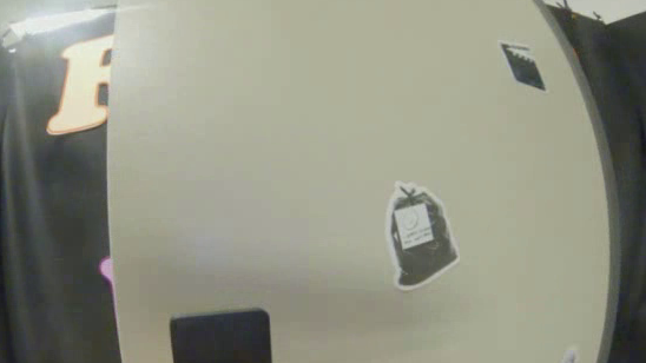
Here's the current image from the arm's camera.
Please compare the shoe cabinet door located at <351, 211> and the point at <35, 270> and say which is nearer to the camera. The shoe cabinet door located at <351, 211>
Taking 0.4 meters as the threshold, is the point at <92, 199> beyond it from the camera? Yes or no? Yes
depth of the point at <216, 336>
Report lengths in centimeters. Approximately 11.1 centimeters
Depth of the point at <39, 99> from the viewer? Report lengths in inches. Approximately 28.7 inches
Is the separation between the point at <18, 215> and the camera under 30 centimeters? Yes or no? No
